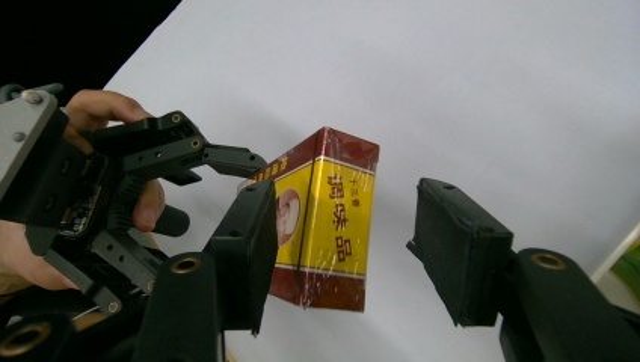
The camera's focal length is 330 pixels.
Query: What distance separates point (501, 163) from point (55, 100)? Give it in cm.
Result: 27.8 centimetres
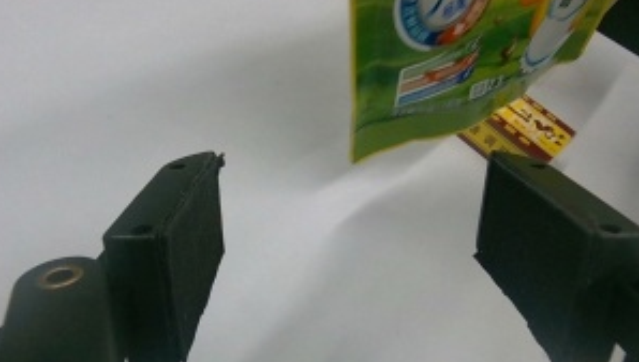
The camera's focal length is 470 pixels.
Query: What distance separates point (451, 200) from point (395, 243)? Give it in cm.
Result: 5.5 centimetres
